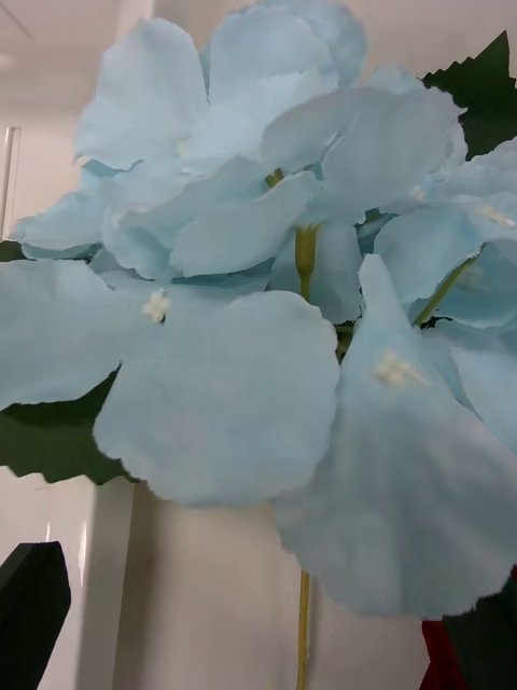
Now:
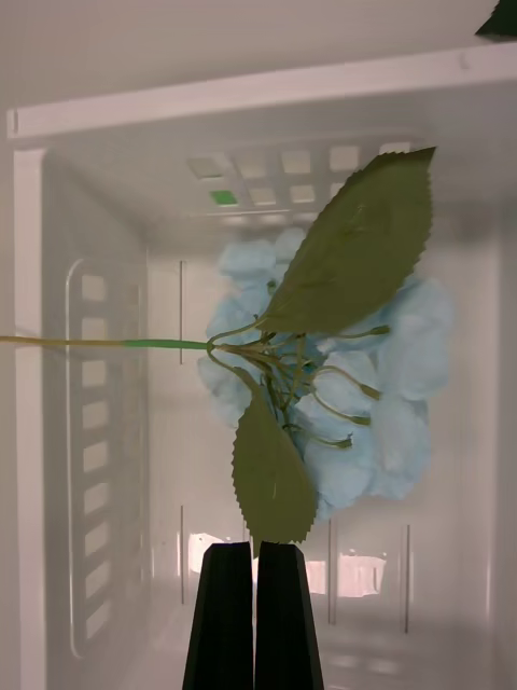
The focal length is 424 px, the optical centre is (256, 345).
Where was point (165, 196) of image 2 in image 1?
out of view
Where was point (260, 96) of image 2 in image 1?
out of view
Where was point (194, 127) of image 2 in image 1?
out of view
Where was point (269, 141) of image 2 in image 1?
out of view
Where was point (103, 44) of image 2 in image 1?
out of view
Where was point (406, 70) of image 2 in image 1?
out of view
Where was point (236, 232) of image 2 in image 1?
out of view
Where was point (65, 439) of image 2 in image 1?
out of view
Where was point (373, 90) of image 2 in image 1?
out of view
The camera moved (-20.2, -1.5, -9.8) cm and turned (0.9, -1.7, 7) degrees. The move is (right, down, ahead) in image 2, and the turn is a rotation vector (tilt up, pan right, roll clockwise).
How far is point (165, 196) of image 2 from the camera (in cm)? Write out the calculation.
Match in image 1: out of view, so can't triangulate
Depth ~ 26.6 cm
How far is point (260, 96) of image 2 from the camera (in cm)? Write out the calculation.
Match in image 1: out of view, so can't triangulate
Depth ~ 18.1 cm
